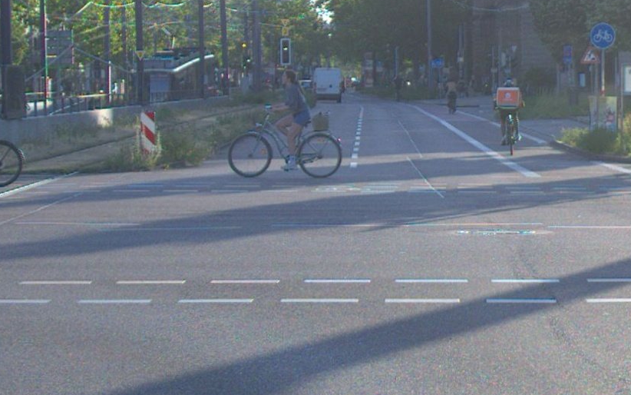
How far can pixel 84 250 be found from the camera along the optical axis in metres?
23.8

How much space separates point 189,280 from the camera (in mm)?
20222

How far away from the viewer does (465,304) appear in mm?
18109

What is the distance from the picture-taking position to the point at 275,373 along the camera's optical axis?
45.5 feet

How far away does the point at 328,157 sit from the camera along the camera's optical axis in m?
42.9

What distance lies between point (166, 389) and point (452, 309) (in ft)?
16.1

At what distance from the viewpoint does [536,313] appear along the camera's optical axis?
17410 millimetres

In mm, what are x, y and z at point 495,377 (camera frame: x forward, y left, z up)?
(13610, -933, -927)

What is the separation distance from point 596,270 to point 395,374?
751cm

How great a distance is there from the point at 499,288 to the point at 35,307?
356 centimetres

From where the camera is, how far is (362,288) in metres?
19.5

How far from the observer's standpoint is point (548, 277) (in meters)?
20.5

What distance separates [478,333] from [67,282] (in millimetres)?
5128

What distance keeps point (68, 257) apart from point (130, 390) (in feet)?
31.9

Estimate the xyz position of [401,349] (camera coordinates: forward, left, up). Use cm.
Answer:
(1513, -49, -87)

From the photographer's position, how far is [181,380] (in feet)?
44.4

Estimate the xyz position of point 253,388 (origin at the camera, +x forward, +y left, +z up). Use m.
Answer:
(13.18, 0.31, -0.94)
